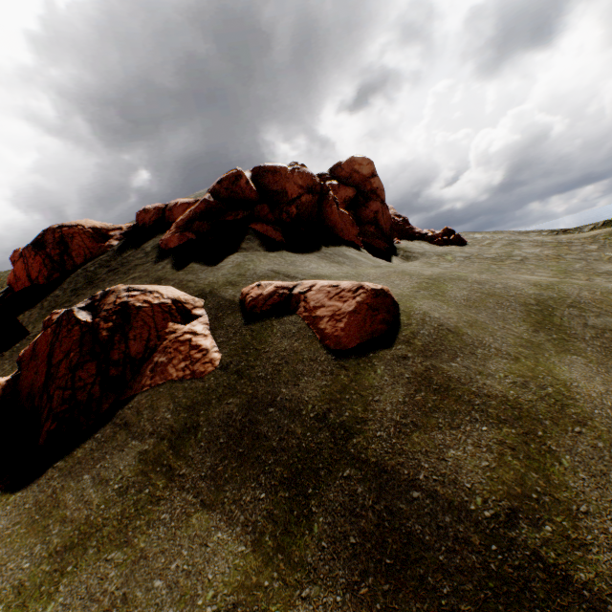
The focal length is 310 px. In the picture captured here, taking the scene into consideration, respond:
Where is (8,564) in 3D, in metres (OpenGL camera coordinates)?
(-5.26, -4.57, -5.40)

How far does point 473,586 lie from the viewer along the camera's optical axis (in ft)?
13.1

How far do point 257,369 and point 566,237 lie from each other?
50243mm

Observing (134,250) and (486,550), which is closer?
(486,550)

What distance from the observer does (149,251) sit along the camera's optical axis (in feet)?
53.3

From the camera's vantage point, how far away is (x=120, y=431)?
24.4 feet

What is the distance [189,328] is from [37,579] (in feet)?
19.5

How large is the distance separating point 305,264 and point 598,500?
10.7 meters

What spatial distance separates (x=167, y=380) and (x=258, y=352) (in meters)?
2.65

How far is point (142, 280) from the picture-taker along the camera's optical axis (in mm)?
13656

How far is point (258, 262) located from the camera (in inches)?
505

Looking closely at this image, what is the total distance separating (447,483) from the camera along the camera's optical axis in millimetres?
4914

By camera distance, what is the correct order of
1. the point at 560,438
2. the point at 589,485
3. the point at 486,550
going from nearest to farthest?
the point at 486,550 < the point at 589,485 < the point at 560,438

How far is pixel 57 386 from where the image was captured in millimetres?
8414

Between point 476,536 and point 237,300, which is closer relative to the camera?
point 476,536

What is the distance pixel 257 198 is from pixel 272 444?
14.2 m

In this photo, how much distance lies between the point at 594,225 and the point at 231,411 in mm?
73455

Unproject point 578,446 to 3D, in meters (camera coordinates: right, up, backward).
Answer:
(4.73, -2.43, -5.32)

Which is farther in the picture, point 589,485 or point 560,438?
point 560,438

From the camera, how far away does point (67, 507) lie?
20.2ft

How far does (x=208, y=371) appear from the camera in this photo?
825cm

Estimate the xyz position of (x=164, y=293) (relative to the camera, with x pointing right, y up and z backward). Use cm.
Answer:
(-475, 44, -1031)

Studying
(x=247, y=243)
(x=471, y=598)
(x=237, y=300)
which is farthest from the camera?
(x=247, y=243)
